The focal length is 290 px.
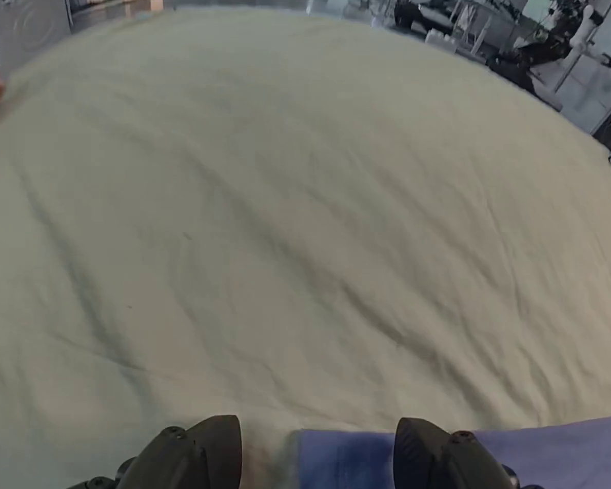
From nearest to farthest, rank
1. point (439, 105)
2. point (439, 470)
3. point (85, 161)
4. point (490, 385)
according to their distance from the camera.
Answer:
point (439, 470)
point (490, 385)
point (85, 161)
point (439, 105)

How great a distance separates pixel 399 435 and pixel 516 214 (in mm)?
216

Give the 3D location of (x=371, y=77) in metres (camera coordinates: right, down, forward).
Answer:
(0.076, -0.208, 0.319)

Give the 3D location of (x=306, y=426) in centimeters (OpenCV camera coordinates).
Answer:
(-0.1, 7.4, 10.2)

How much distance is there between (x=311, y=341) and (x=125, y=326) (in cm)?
8.8

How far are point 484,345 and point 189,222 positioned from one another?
0.585 feet

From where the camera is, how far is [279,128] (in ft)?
0.71

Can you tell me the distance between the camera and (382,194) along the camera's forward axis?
18.9 cm

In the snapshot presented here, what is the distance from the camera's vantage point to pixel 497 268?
0.556ft

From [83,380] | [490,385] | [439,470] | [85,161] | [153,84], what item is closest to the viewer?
[439,470]

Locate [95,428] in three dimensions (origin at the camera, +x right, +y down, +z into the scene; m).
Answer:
(-0.094, 0.074, 0.087)

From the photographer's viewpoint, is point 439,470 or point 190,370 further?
point 190,370

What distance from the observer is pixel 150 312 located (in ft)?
0.40

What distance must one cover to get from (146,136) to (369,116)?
0.19m

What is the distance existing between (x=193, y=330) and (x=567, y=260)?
0.30 meters

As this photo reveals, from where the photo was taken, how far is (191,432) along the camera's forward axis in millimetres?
82

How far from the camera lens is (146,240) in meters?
0.14

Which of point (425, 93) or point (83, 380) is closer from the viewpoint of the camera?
point (83, 380)

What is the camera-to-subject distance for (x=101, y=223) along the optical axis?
0.15 m

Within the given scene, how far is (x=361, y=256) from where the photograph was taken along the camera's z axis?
0.512 ft

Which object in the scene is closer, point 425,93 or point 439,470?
point 439,470

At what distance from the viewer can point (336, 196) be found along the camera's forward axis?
0.18 m

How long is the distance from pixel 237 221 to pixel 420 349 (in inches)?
4.63
